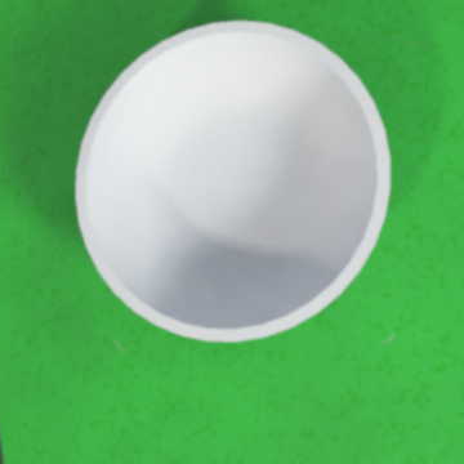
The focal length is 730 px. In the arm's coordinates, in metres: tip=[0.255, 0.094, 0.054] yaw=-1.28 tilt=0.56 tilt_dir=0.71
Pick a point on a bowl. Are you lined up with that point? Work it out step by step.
Bowl: pixel (232, 181)
Where the gripper would land: (316, 386)
Offset right in the image: about -0.020 m
Offset up in the image: about 0.057 m
Image right, in the arm's axes = (cos(yaw), sin(yaw)) = (cos(-1.28), sin(-1.28)) = (0.287, -0.958)
Image up, in the arm's axes = (-sin(yaw), cos(yaw)) = (0.958, 0.287)
Move = offset right * image right + offset up * image up = -0.020 * (0.287, -0.958) + 0.057 * (0.958, 0.287) = (0.049, 0.036) m
New position = tip + move = (0.255, 0.094) + (0.049, 0.036) = (0.304, 0.130) m
Distance to move = sqrt(0.049^2 + 0.036^2) = 0.061 m
Lined up (within 0.02 m)? 0.061 >= 0.02, so no
